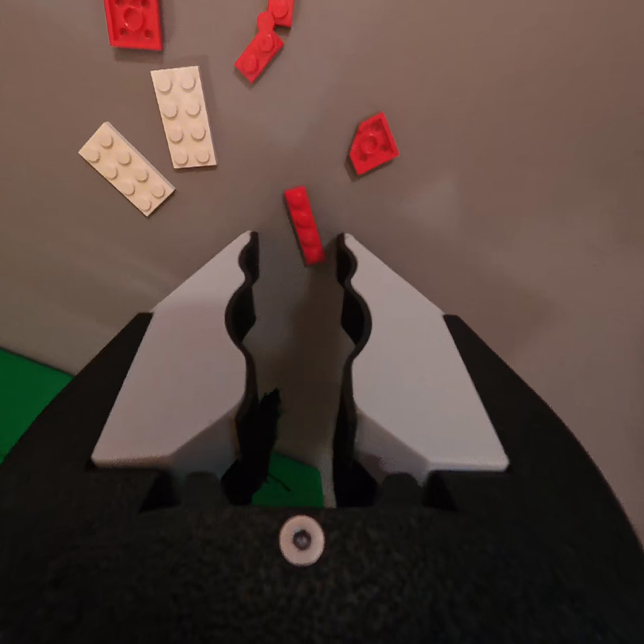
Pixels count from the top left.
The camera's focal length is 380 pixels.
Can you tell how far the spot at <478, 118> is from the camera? 13.0 centimetres
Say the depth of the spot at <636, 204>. 15.2 centimetres
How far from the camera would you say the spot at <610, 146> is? 13.8 centimetres
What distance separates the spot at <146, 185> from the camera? 13.4 centimetres
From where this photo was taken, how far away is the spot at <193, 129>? 12.3 centimetres
